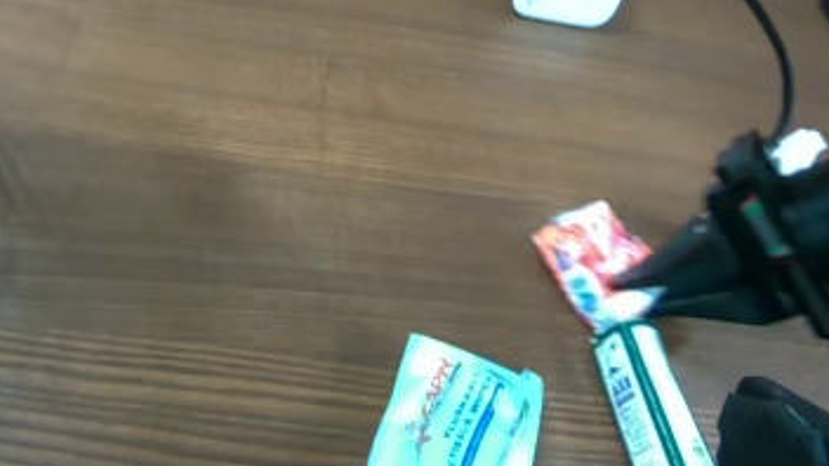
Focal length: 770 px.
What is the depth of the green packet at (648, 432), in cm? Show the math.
Actual size ≈ 3.4 cm
Edges: (623, 441), (693, 418)
Size in pixels = √((693 - 623)² + (441 - 418)²) = 74 px
Depth = focal length · actual size / size in pixels = 770 · 3.4 / 74 = 35.4 cm
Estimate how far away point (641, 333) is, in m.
0.393
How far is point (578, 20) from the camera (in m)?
0.612
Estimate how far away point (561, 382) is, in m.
0.399
